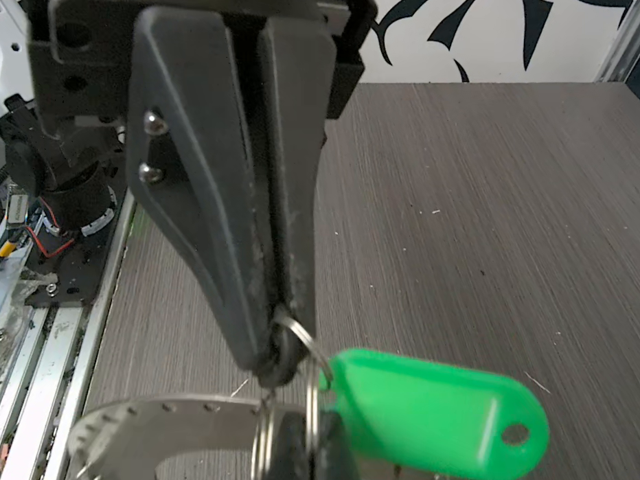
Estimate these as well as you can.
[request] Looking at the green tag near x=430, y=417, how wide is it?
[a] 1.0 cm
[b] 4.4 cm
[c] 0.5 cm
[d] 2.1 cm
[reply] [d]
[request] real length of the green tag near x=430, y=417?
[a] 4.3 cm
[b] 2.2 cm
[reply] [a]
